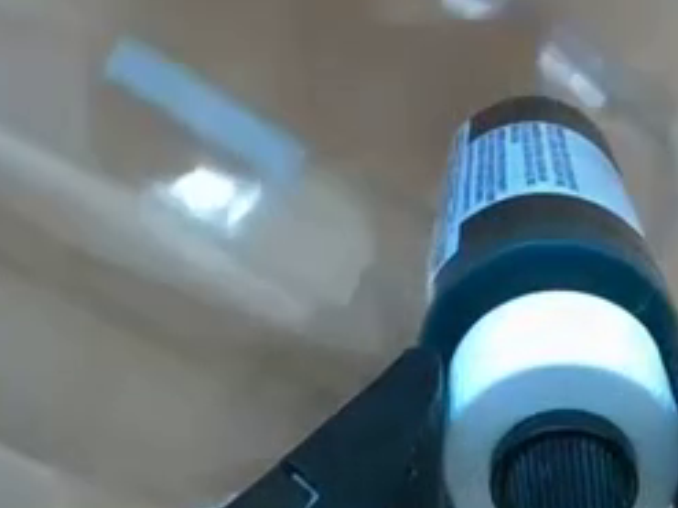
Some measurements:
[INFO] depth reading for the dark food coloring bottle @ x=547, y=308: 3.7 inches
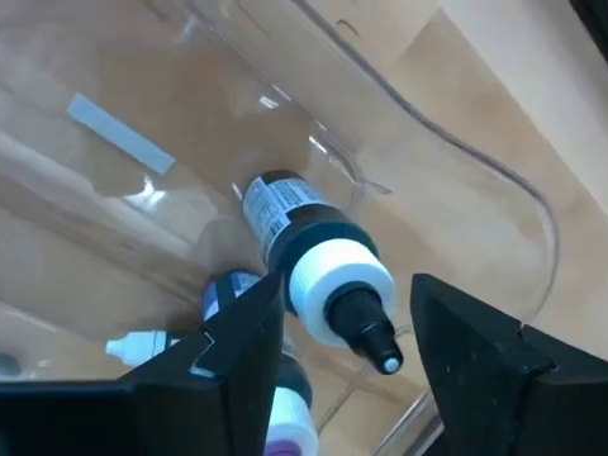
[INFO] depth reading for the point at x=207, y=103: 7.1 inches
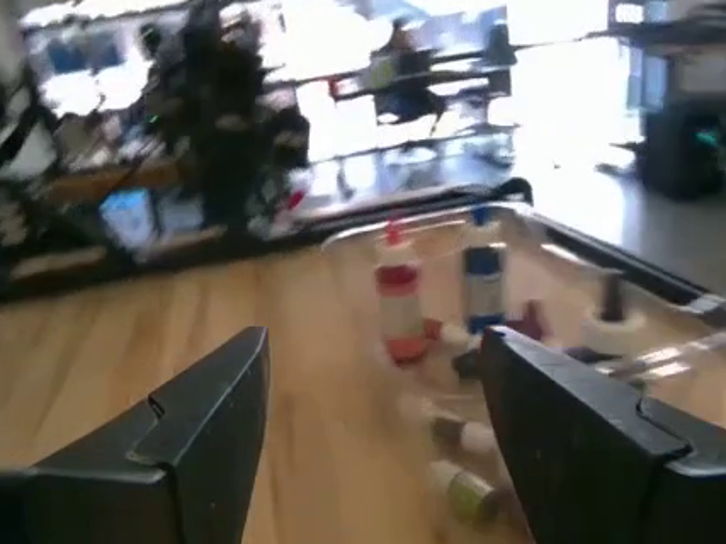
[INFO] depth reading for the blue-capped bottle @ x=482, y=283: 17.6 inches
